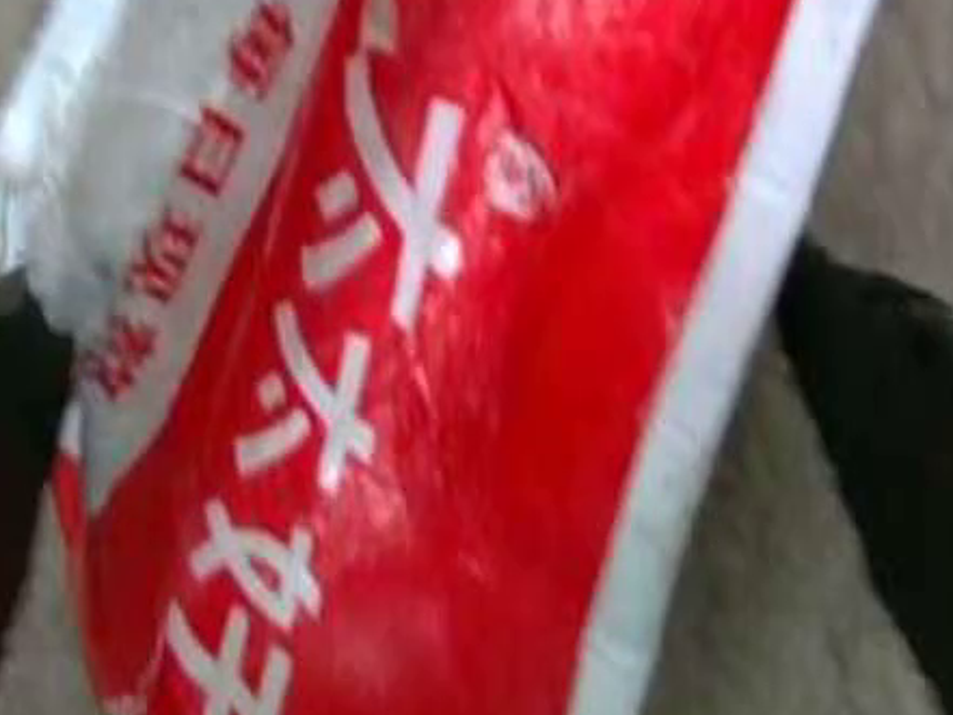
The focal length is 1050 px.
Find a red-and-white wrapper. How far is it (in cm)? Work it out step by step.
Location: (422, 344)
Opposite edges: (213, 87), (780, 271)
Apparent size = √((780 − 213)² + (271 − 87)²) = 596 px
Actual size ≈ 6.6 cm
Depth = focal length × actual size / apparent size = 1050 × 6.6 / 596 = 11.6 cm
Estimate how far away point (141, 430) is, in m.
0.129
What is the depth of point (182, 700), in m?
0.126
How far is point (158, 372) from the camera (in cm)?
12.8
